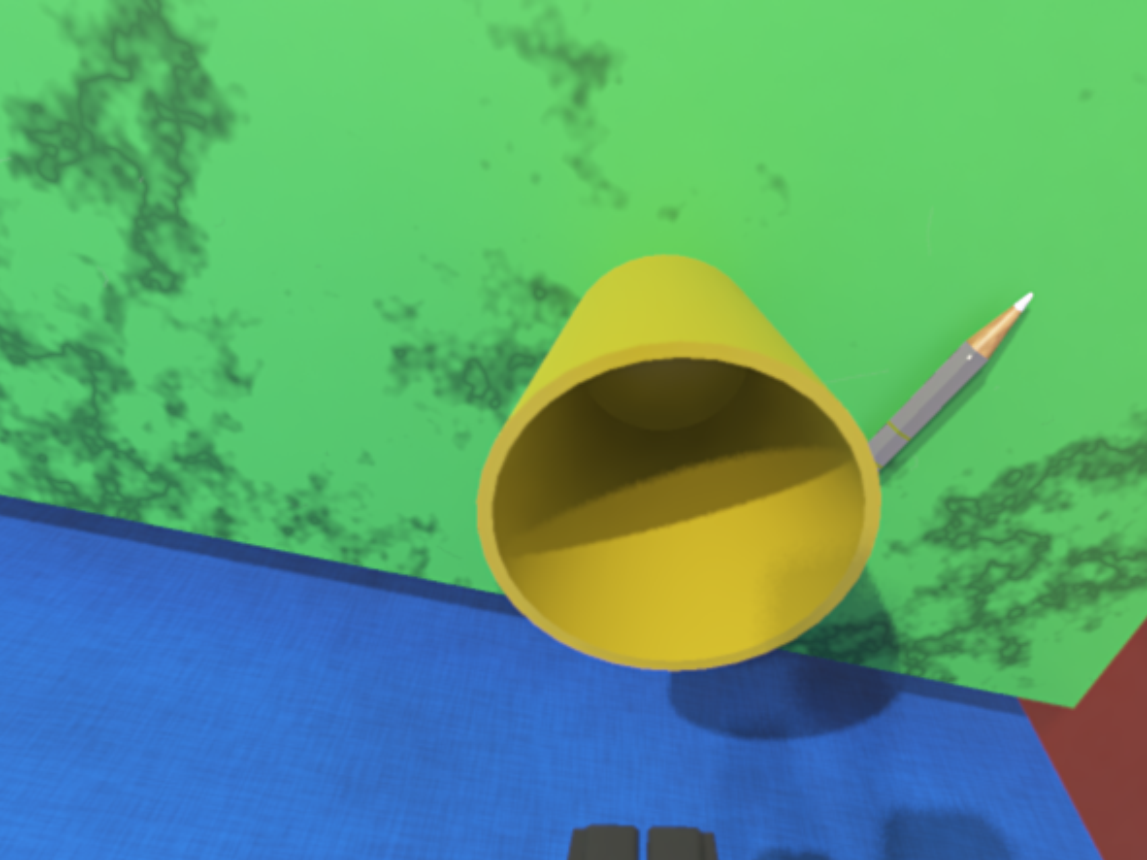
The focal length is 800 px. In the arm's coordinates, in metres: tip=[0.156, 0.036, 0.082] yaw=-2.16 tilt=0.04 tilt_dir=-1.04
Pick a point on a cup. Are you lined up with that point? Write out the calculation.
Cup: at (676, 478)
Spot straight below the gripper: (638, 395)
Error right in the picture ≈ 0.011 m
Error up in the picture ≈ -0.014 m
Picture right, in the arm's axes = (cos(yaw), sin(yaw)) = (cos(-2.16), sin(-2.16)) = (-0.556, -0.831)
Picture up, in the arm's axes = (-sin(yaw), cos(yaw)) = (0.831, -0.556)
Move = error right × picture right + error up × picture up = 0.011 × (-0.556, -0.831) + (-0.014) × (0.831, -0.556) = (-0.018, -0.001) m
New position = tip + move = (0.156, 0.036) + (-0.018, -0.001) = (0.138, 0.035) m
Distance to move = √((-0.018)² + (-0.001)²) = 0.018 m
Lined up (within 0.02 m)? 0.018 < 0.02, so yes
